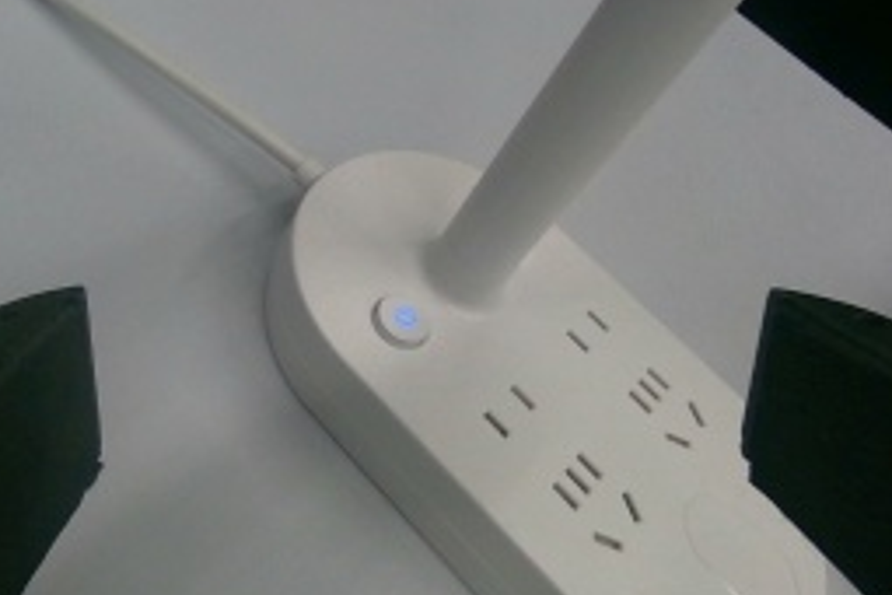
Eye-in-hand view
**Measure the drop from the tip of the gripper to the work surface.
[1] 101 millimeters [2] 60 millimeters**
[1] 101 millimeters

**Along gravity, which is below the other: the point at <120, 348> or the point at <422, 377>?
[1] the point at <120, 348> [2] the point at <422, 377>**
[1] the point at <120, 348>

